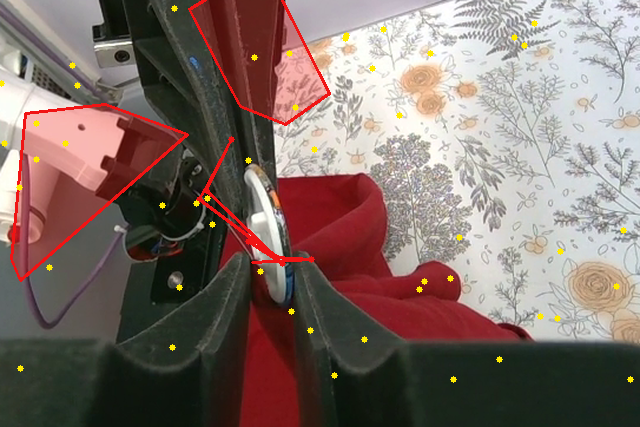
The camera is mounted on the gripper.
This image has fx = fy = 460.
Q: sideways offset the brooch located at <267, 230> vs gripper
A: left 0.1 centimetres
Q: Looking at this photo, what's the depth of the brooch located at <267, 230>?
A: 13.1 centimetres
